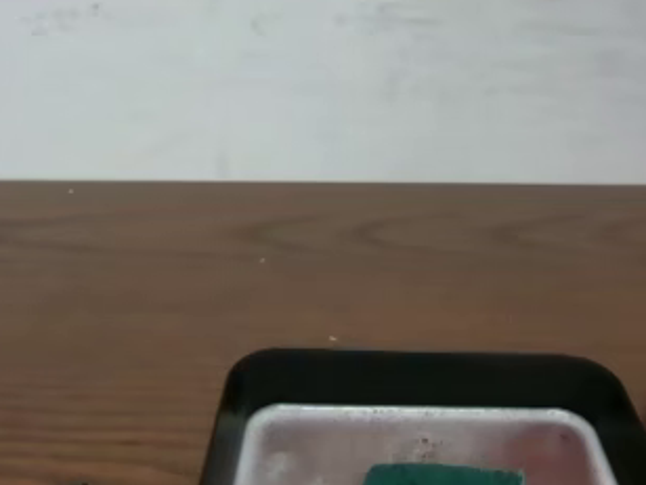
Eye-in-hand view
Find which of the spot at x=114, y=452 and the spot at x=263, y=322 lies farther from the camera. Answer: It's the spot at x=263, y=322.
Find which of the spot at x=28, y=141 and the spot at x=231, y=286 lies farther from the camera. Answer: It's the spot at x=28, y=141.
Find which of the spot at x=535, y=49 and the spot at x=611, y=269 lies farther from the camera. Answer: It's the spot at x=535, y=49.
Not the pixel distance, the real one: how far is the spot at x=535, y=49 from the spot at x=231, y=286? Answer: It comes to 32.1 cm.
Please report the distance between the lens and the spot at x=550, y=108. Answer: Around 58.5 cm.
How far is the spot at x=114, y=452 from the spot at x=28, y=141? Answer: I'd say 34.0 cm.
